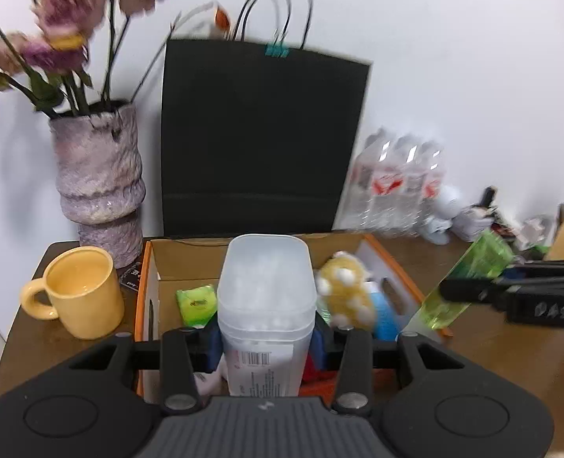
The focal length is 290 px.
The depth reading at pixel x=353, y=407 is 5.6 cm.
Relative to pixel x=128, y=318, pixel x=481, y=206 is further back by 36.0 cm.
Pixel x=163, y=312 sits 34.1 cm from the camera.
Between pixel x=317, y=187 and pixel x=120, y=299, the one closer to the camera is pixel x=120, y=299.
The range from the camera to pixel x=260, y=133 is 34.2 cm.
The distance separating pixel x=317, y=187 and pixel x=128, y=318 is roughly 30.6 cm.
